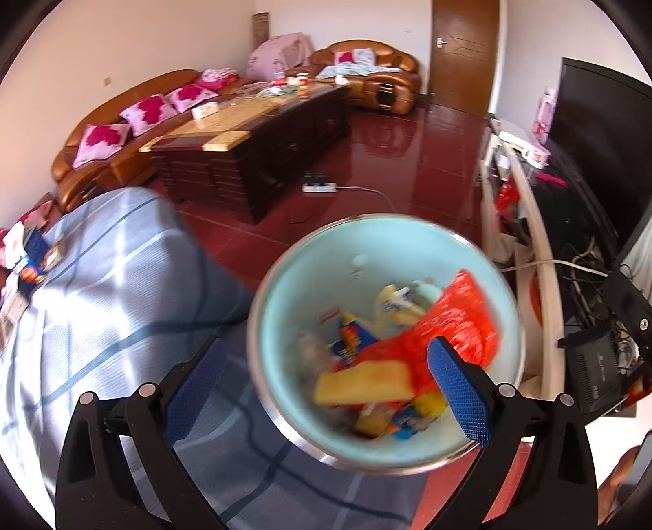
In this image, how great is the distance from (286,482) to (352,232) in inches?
11.17

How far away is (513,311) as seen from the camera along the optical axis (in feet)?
0.55

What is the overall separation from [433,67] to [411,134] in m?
1.72

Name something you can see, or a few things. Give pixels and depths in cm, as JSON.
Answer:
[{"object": "bin", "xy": [281, 285], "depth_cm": 20.8}]

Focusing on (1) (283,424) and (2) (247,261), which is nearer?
(1) (283,424)

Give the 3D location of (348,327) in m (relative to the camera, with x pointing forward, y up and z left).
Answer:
(0.318, -0.075, -0.028)

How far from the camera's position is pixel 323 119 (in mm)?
1360

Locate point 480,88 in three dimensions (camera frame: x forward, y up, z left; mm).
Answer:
(2219, 2389, -2049)

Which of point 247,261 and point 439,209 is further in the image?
point 439,209

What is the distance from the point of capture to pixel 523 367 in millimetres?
133

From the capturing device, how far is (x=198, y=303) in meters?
0.22

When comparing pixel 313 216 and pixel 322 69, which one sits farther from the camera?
pixel 322 69

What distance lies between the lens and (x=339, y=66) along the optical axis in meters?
2.03

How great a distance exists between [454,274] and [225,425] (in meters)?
0.27

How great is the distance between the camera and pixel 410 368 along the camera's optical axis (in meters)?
0.21

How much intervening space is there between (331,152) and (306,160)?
317 mm

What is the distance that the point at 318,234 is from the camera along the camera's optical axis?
0.752ft

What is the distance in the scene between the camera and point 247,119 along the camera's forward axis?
992 millimetres
